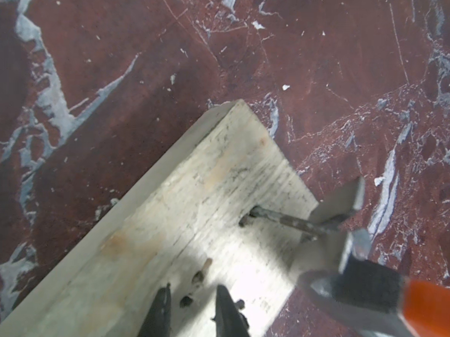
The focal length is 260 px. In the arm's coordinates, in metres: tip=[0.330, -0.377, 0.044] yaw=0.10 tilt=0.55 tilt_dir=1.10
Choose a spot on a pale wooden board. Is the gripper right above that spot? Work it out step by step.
Pale wooden board: pixel (66, 335)
Spot straight below the gripper: (184, 285)
Gap right in the image ≈ -0.043 m
Gap up in the image ≈ -0.010 m
Image right, in the arm's axes = (cos(yaw), sin(yaw)) = (cos(0.10), sin(0.10)) = (0.995, 0.100)
Image up, in the arm's axes = (-sin(yaw), cos(yaw)) = (-0.100, 0.995)
Move = gap right × image right + gap up × image up = -0.043 × (0.995, 0.100) + (-0.010) × (-0.100, 0.995) = (-0.042, -0.014) m
Target = tip + move = (0.330, -0.377) + (-0.042, -0.014) = (0.288, -0.391) m
Length of the move = √((-0.042)² + (-0.014)²) = 0.044 m
Lined up (within 0.02 m)? 0.044 ≥ 0.02, so no
